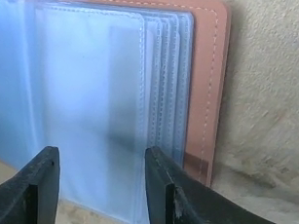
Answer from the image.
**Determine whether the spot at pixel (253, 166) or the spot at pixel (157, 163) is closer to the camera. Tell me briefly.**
Going with the spot at pixel (157, 163).

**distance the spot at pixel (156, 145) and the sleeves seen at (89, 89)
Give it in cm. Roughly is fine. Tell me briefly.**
I'd say 4 cm.

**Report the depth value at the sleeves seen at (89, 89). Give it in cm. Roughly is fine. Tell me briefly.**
Depth: 16 cm.

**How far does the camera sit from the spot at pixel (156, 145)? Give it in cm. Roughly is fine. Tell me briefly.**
15 cm from the camera.

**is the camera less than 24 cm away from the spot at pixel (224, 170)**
Yes

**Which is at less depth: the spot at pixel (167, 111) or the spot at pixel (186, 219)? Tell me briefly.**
The spot at pixel (186, 219) is in front.

